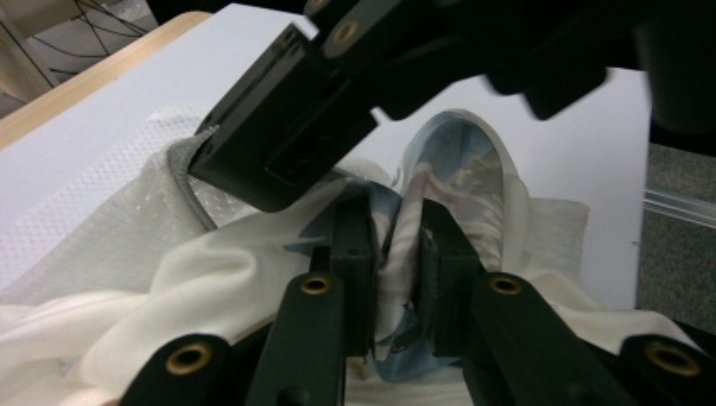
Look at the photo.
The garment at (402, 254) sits 8.8 centimetres from the camera.
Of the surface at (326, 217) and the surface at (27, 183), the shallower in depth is the surface at (326, 217).
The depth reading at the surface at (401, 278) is 8.6 centimetres.
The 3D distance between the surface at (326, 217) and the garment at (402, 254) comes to 2.8 centimetres.
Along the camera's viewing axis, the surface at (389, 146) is 30.6 centimetres out.
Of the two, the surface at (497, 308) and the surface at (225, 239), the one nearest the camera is the surface at (497, 308).
